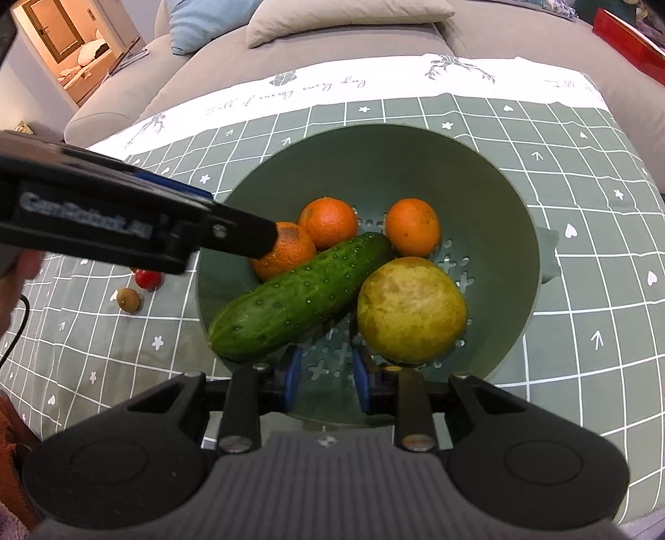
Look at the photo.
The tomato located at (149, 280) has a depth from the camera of 276 millimeters.
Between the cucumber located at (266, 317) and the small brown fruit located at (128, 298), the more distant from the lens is the small brown fruit.
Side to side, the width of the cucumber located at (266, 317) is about 32 millimeters.
